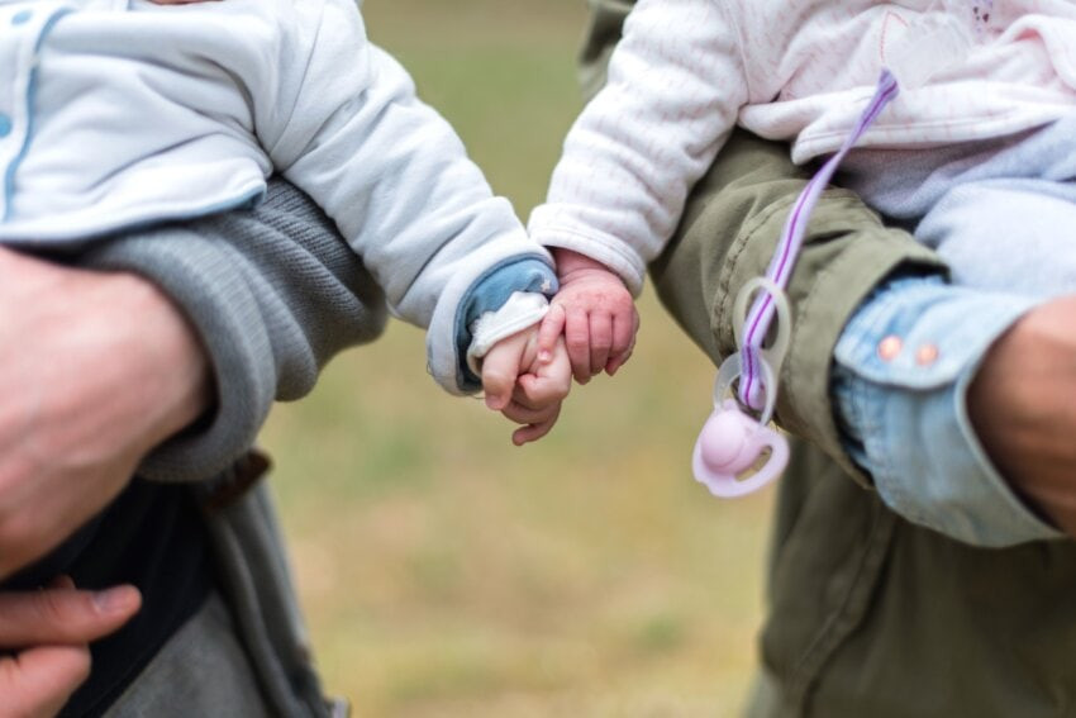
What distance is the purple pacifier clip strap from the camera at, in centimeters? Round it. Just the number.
83

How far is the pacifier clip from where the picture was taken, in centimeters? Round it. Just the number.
83

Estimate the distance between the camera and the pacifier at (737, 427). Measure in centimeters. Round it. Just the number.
83

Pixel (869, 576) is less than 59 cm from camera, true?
no

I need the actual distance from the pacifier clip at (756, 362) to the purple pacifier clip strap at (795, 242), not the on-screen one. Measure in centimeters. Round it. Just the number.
5

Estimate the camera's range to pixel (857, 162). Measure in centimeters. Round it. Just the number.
93

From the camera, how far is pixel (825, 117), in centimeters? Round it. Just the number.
91

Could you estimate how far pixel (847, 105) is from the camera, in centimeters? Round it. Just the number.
91

